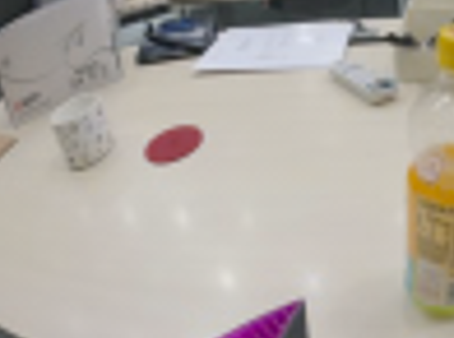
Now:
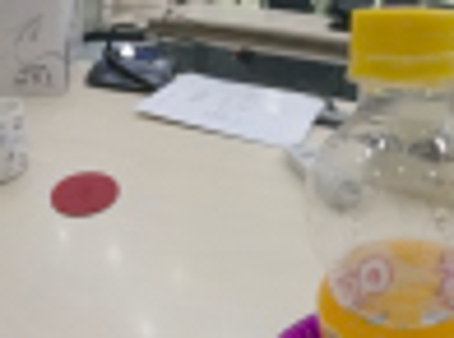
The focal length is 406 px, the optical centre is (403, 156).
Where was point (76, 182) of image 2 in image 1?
[163, 139]
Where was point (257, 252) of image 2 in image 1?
[324, 147]
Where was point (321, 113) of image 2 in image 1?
[353, 34]
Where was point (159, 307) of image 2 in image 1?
[259, 200]
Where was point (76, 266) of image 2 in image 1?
[185, 194]
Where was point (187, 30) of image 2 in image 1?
out of view
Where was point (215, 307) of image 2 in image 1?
[301, 190]
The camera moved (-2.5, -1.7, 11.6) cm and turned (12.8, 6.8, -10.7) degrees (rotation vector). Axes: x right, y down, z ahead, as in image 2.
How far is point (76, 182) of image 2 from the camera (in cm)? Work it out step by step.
Match in image 1: (163, 139)
Lens distortion: too large to triangulate
Estimated depth: about 35.0 cm
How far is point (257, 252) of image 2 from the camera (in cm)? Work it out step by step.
Match in image 1: (324, 147)
Lens distortion: too large to triangulate
Estimated depth: about 35.0 cm
